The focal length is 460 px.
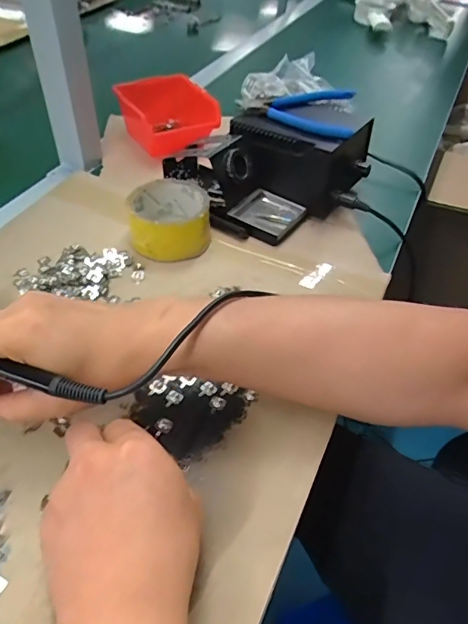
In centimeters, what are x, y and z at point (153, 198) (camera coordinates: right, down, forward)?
(-9.1, -12.8, 52.6)

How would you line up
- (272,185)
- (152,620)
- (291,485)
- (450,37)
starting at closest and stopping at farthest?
1. (152,620)
2. (291,485)
3. (272,185)
4. (450,37)

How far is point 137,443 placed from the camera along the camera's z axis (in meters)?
0.259

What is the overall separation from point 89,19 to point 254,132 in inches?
37.31

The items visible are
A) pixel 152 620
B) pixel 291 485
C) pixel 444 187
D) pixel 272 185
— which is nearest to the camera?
pixel 152 620

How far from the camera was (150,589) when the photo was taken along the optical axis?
22.0cm

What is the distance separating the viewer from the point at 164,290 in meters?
0.467

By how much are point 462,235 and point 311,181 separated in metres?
0.456

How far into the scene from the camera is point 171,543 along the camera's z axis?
237mm

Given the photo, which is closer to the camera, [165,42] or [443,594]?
[443,594]

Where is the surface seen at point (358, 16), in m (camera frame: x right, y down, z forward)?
(0.299, -0.712, 1.152)

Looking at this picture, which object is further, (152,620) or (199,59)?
(199,59)

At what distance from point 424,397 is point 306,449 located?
0.093m

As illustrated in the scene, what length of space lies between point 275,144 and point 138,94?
296 mm

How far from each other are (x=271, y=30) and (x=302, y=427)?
258.2 cm

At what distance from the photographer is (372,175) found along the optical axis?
2.086 ft

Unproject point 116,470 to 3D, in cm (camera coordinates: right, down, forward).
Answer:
(-6.5, 8.7, 24.8)

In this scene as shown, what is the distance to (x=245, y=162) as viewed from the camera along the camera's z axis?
53.7cm

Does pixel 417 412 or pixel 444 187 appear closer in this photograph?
pixel 417 412

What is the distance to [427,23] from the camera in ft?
3.955

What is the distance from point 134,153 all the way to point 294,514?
53.4cm

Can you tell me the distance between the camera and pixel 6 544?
0.951 ft

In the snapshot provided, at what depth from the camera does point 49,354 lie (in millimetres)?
277
